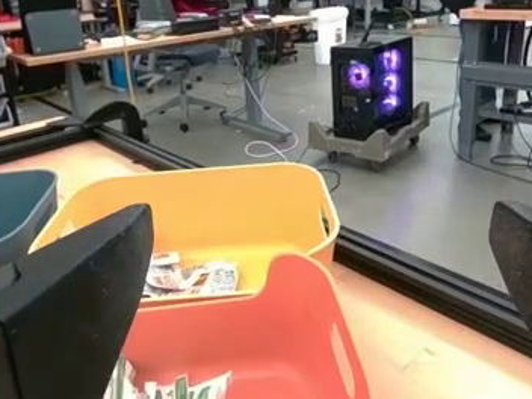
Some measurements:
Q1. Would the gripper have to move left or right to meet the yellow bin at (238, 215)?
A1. Left.

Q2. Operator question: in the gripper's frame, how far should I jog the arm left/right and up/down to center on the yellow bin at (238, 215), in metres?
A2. Left: 0.041 meters, down: 0.167 meters.

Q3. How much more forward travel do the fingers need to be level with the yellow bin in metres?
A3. ~0.295 meters.

